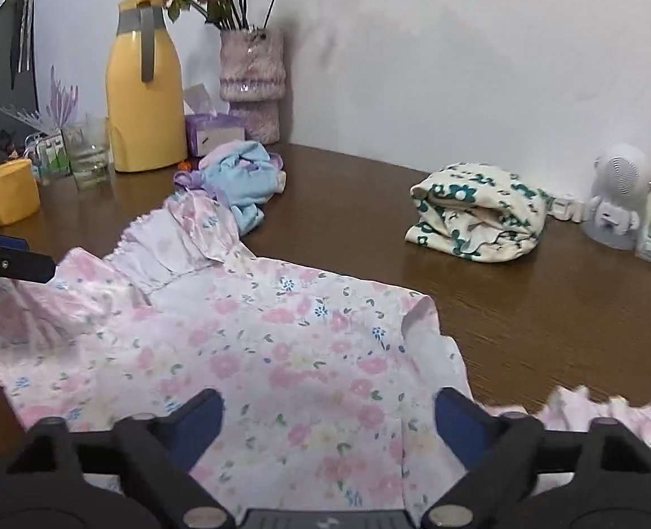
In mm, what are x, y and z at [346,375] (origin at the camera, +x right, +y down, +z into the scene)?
(12, 66, 245)

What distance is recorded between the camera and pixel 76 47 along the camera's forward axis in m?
1.587

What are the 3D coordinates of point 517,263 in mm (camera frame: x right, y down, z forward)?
(195, -4, 398)

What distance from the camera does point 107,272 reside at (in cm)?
31.4

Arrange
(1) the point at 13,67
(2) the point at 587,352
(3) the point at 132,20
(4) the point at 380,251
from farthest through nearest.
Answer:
(1) the point at 13,67
(3) the point at 132,20
(4) the point at 380,251
(2) the point at 587,352

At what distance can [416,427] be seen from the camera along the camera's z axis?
0.207 meters

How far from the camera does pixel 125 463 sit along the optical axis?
0.227 feet

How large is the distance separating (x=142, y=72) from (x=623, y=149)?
0.703 metres

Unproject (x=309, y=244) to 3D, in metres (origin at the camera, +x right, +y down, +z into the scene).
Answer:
(-0.016, -0.020, 0.422)

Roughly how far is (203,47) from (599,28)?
0.901 metres

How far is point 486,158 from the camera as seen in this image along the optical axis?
0.613 metres

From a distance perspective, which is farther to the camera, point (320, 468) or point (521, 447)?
point (320, 468)

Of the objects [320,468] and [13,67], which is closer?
[320,468]

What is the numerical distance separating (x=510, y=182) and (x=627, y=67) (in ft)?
0.881

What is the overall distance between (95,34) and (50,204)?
1.357m

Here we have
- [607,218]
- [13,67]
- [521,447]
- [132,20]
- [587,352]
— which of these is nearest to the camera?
[521,447]

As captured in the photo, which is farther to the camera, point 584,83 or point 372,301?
point 584,83

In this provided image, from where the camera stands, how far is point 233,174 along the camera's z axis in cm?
53.3

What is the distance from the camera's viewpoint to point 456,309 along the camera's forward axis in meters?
0.323

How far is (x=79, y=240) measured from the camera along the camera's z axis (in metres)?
0.437

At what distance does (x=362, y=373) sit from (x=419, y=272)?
0.157 metres

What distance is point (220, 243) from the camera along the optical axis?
0.366 meters

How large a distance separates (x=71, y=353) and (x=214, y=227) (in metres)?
0.171
